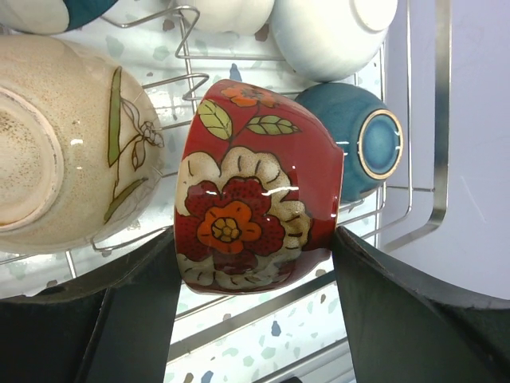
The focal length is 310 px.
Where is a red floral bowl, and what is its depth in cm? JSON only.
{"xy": [257, 193], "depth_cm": 12.2}
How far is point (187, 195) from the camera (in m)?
0.121
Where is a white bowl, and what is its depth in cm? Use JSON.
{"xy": [328, 39], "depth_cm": 25.3}
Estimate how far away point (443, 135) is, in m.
0.291
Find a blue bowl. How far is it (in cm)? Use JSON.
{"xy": [362, 125], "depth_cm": 25.3}
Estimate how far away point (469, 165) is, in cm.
37.3
